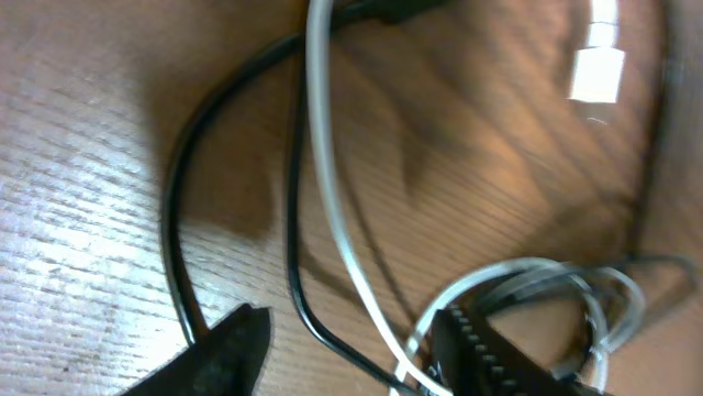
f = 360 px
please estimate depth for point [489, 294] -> It's about 6.4 in away.
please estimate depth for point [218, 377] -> It's about 2.7 in away.
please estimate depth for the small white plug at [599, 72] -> It's about 5.6 in away.
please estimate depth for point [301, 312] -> It's about 5.0 in away.
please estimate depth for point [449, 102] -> It's about 4.9 in away.
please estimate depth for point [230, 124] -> It's about 4.0 in away.
